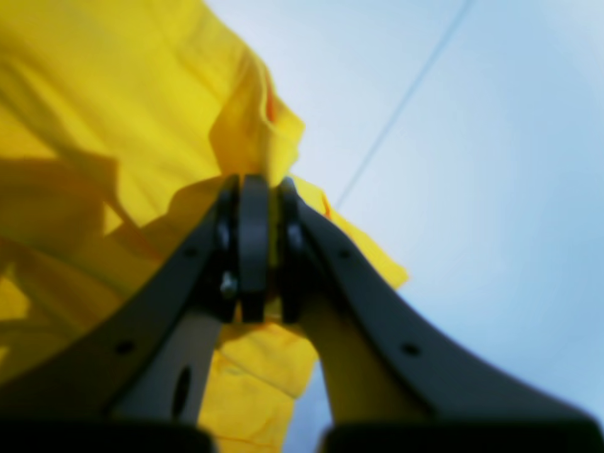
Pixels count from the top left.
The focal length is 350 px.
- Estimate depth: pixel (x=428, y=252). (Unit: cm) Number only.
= 24.3
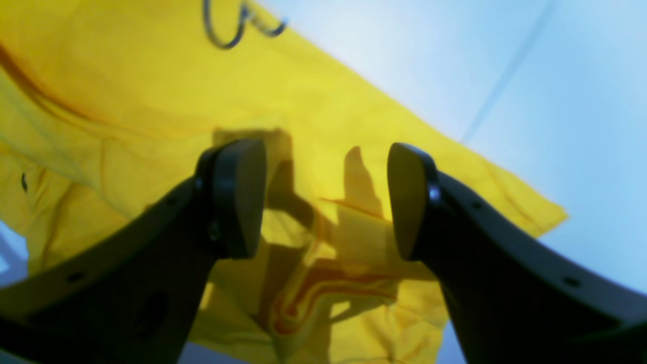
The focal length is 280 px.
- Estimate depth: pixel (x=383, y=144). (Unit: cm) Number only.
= 16.1
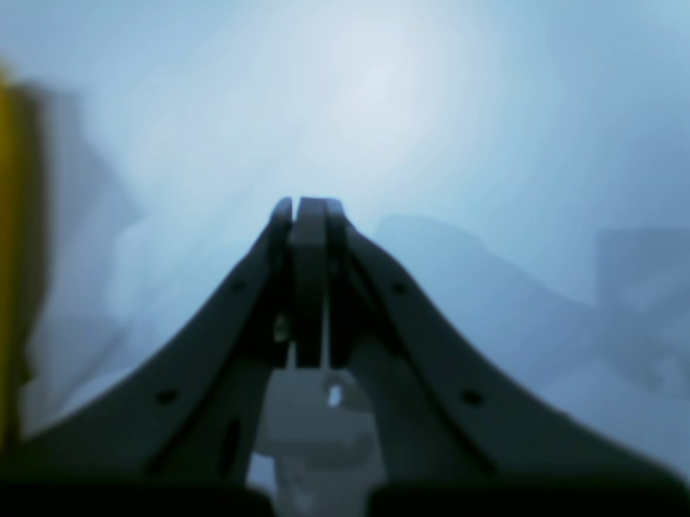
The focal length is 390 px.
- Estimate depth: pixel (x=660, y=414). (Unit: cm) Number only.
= 17.8
